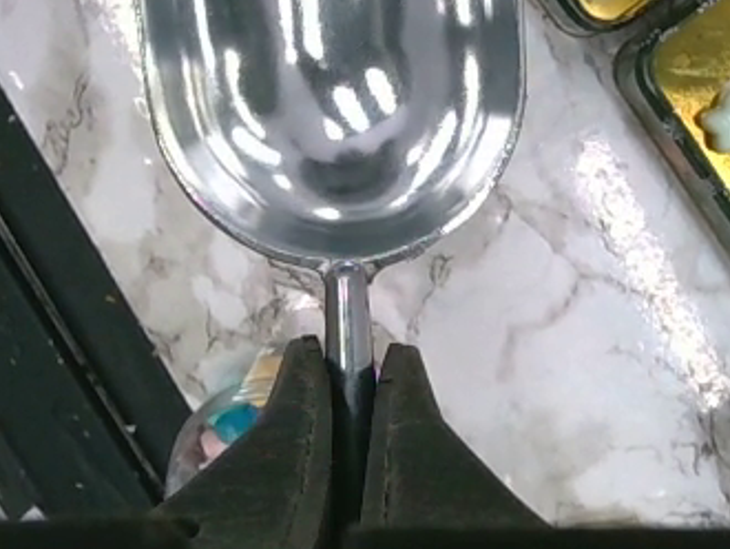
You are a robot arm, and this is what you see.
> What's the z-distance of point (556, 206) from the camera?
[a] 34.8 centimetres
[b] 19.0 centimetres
[a] 34.8 centimetres
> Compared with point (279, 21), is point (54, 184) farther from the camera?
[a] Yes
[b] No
[a] Yes
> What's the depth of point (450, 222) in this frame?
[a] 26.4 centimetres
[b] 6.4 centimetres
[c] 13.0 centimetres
[c] 13.0 centimetres
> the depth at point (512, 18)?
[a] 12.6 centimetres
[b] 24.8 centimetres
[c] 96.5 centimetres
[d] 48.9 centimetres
[a] 12.6 centimetres
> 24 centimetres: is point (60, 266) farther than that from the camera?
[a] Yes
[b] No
[a] Yes
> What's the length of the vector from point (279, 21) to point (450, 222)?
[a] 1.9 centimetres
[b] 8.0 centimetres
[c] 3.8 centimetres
[c] 3.8 centimetres
